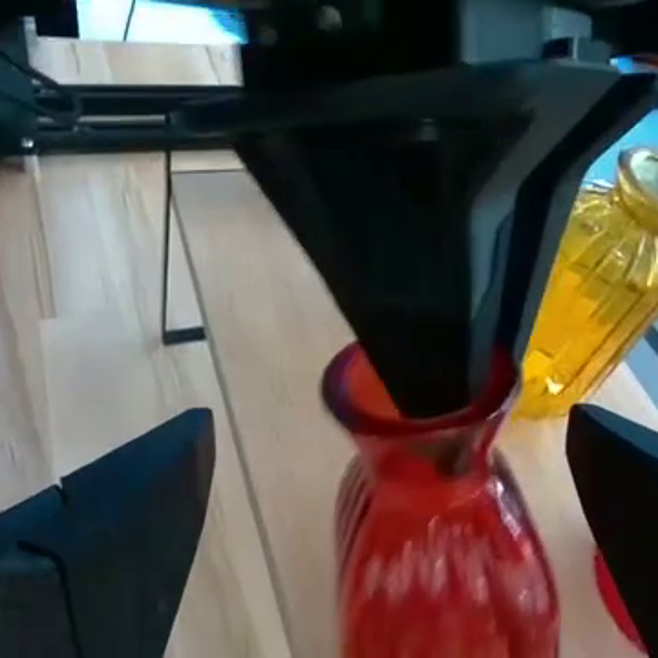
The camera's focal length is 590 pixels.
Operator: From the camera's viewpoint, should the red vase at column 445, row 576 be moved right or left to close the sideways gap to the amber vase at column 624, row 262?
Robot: Right.
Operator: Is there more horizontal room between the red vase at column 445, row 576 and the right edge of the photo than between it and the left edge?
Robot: No.
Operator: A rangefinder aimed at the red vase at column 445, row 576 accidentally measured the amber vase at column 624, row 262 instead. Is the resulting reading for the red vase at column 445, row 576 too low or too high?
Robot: Too high.
